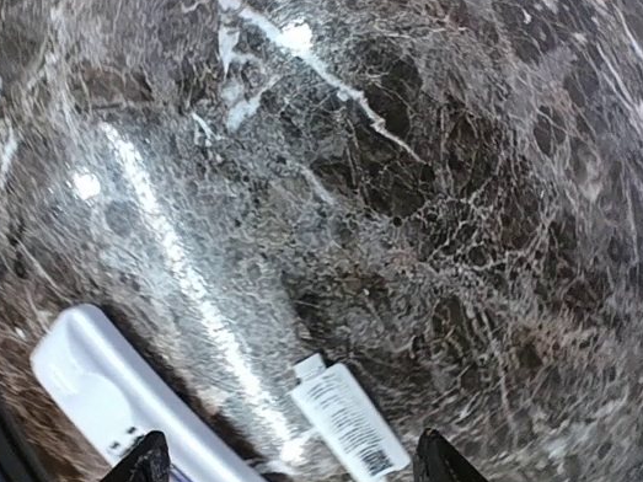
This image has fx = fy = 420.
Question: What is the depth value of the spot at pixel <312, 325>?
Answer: 0.157 metres or so.

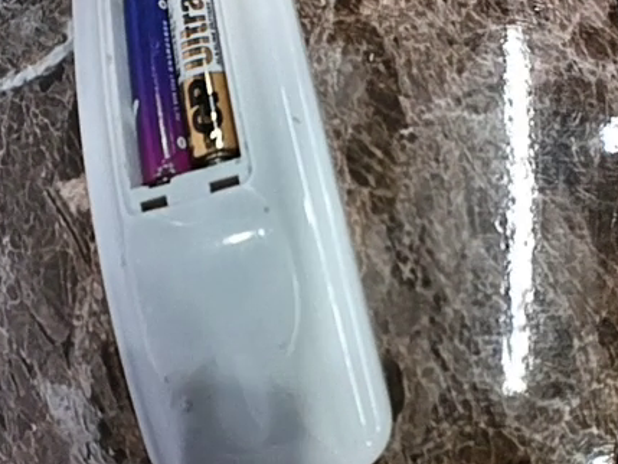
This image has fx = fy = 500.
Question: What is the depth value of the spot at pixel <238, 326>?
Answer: 0.082 metres or so.

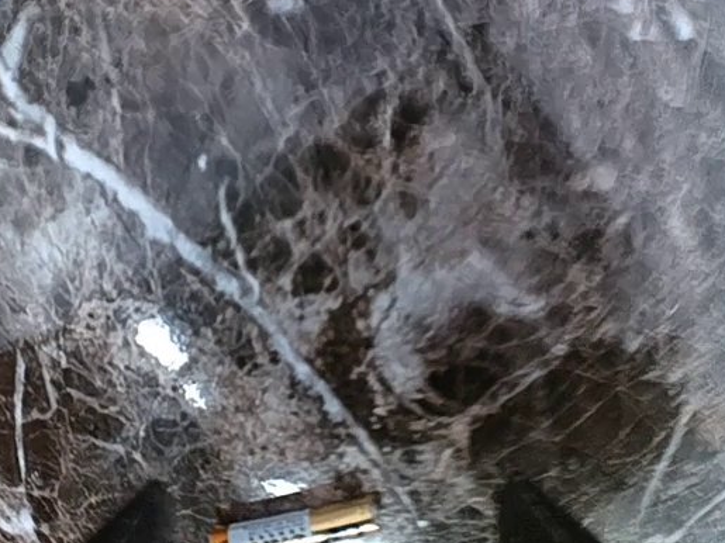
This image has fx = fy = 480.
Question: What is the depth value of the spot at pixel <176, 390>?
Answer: 0.108 metres or so.

